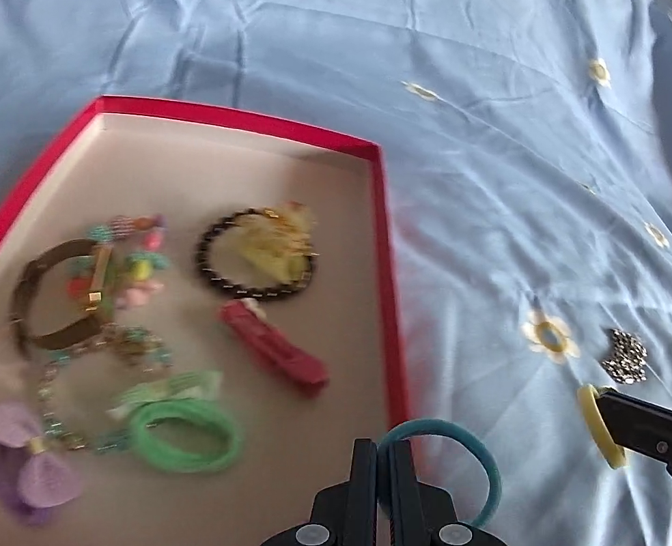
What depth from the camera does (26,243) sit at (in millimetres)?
188

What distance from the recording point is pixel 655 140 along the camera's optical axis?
1.767ft

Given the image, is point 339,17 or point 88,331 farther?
point 339,17

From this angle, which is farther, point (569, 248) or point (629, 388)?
point (569, 248)

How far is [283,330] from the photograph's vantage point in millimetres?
198

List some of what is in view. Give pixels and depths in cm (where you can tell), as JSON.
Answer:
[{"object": "red clip", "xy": [275, 348], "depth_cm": 18.0}, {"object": "red box", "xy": [378, 225], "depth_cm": 24.2}, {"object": "black bead bracelet", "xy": [255, 266]}, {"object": "purple bow", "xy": [33, 467], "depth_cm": 11.7}, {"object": "teal hair tie", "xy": [474, 448]}, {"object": "yellow band", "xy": [597, 433]}]

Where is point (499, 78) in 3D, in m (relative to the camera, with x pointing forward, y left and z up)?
(0.478, -0.201, 0.261)

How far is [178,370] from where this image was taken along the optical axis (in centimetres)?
16.9

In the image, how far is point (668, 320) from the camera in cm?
29.7

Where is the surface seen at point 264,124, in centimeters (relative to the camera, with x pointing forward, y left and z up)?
(27.7, 5.0, 10.4)

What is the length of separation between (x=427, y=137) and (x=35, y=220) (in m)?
0.303

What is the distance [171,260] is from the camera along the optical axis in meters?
0.207

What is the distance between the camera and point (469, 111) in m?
0.436

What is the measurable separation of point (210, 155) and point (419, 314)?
17.3 cm

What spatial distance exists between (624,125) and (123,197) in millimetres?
665

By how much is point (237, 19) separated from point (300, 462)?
17.68 inches

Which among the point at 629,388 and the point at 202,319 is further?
the point at 629,388

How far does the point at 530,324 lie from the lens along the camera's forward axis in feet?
0.803
